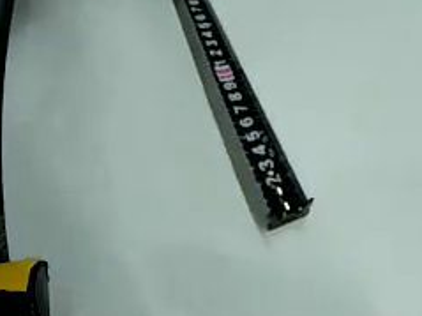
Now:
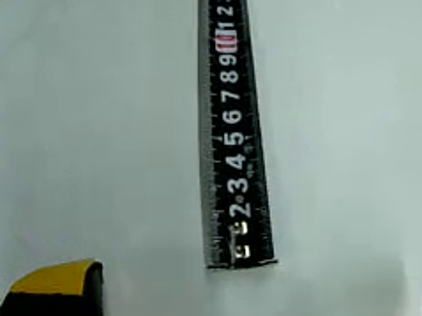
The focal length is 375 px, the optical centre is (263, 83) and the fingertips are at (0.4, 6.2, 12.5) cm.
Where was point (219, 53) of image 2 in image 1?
[223, 82]
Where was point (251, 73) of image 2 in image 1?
[251, 91]
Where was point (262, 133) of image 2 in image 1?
[273, 129]
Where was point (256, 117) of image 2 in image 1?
[265, 119]
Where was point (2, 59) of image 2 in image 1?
[31, 120]
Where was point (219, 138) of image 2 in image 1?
[244, 138]
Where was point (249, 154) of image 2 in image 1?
[267, 142]
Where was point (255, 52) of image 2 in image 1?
[249, 78]
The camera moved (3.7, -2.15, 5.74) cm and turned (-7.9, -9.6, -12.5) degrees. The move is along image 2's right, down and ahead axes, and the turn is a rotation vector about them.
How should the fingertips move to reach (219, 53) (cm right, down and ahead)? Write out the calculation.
Match in image 1: (223, 82)
Lens distortion: small
Corrected for the turn = (223, 82) rotated by (7.9, 9.6, 12.5) degrees = (292, 28)
Shift in x = 292 - 219 = 73 px
Pixels from centre = 292 - 263 = 29 px
Depth = (focal length * move right - pixels from centre * move ahead) / shift = (375 * 3.7 - 29 * 5.74) / 73 = (1387.5 - 166.46) / 73 = 1221.04 / 73 = 16.7 cm
Right of the camera = (x - centre x) * depth / focal length = (219 - 263) * 16.7 / 375 = -2.0 cm
Down from the camera = (y - centre y) * depth / focal length = (53 - 83) * 16.7 / 375 = -1.3 cm
From the fingertips = (right, down, depth) - fingertips = (-2.0, -1.3, 16.7) - (0.4, 6.2, 12.5) = (-2.4, -7.5, 4.2) cm
Between the fingers? no
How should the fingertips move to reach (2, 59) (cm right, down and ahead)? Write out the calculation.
Match in image 1: (31, 120)
Lens distortion: too large to triangulate
Estimated depth ~ 18.6 cm
Right of the camera ~ -15.7 cm
Down from the camera ~ -1.4 cm
From the fingertips = (right, down, depth) - fingertips = (-15.7, -1.4, 18.6) - (0.4, 6.2, 12.5) = (-16.1, -7.6, 6.1) cm
Between the fingers? no
